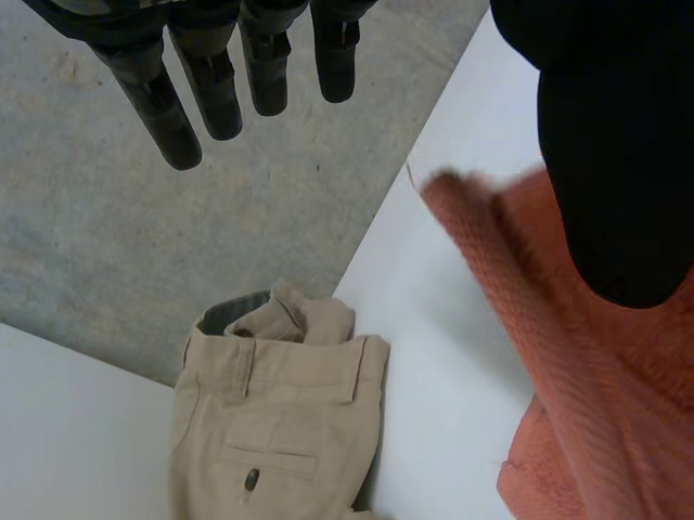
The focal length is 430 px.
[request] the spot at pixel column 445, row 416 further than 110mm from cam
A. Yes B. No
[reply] A
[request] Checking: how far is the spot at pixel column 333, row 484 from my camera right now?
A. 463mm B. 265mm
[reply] B
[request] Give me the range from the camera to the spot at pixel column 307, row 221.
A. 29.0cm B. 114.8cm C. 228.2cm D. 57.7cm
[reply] D
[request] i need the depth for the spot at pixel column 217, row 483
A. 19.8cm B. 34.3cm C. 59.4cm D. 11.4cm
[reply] B
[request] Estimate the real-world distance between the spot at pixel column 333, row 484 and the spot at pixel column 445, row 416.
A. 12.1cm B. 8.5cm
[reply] B
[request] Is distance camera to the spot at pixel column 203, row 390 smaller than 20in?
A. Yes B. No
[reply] A
